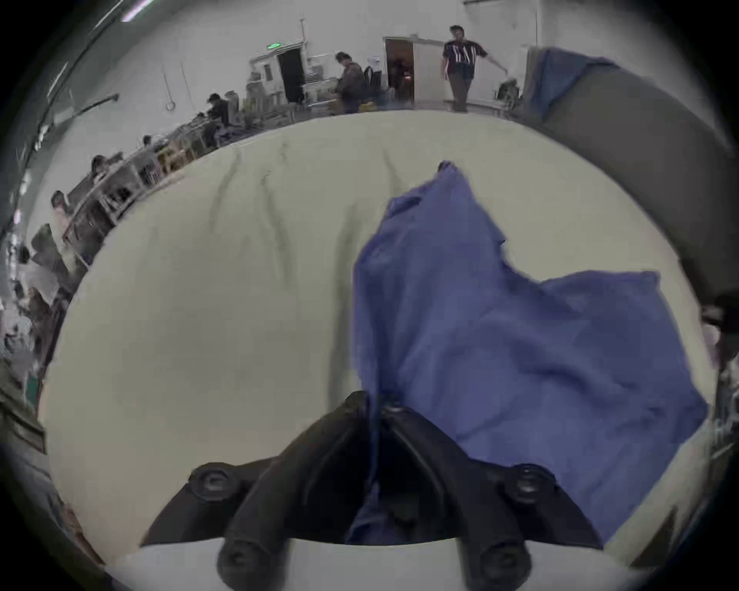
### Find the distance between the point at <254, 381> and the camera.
around 0.143 metres

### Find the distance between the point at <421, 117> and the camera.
around 0.628 metres

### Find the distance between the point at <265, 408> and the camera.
around 0.132 metres

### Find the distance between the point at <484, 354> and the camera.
around 0.152 metres

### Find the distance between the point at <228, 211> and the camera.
around 0.292 metres

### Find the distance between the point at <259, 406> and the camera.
around 0.132 metres

